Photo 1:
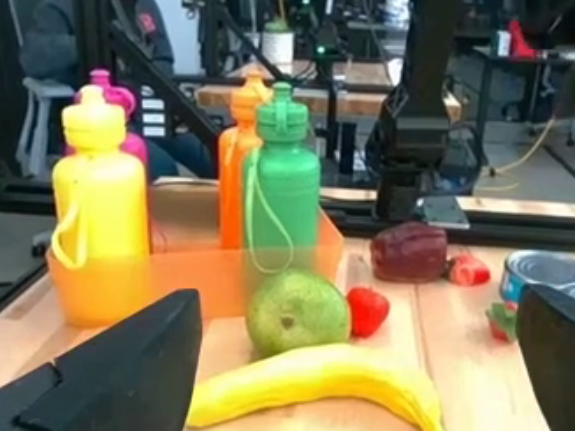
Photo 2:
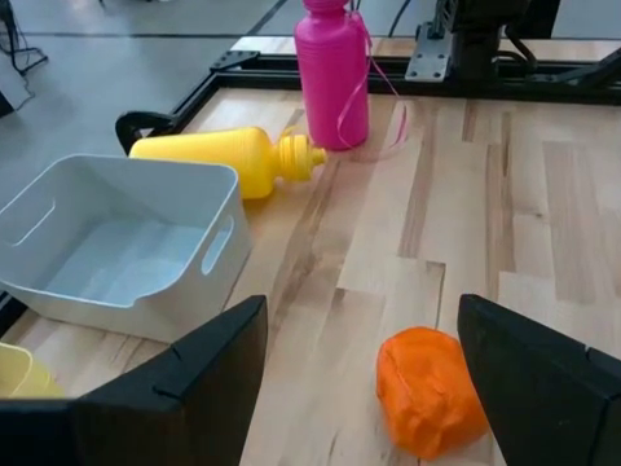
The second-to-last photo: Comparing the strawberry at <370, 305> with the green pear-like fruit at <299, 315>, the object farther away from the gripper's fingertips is the strawberry.
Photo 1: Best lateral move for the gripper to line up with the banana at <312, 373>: left.
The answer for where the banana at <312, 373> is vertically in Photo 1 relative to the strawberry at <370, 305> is down.
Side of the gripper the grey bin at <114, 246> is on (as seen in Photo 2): left
